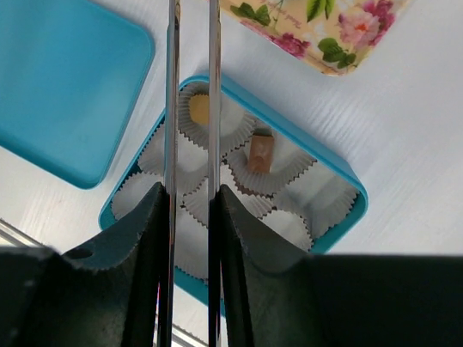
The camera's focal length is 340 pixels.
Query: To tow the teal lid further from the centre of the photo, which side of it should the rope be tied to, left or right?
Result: left
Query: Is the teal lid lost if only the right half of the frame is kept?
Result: yes
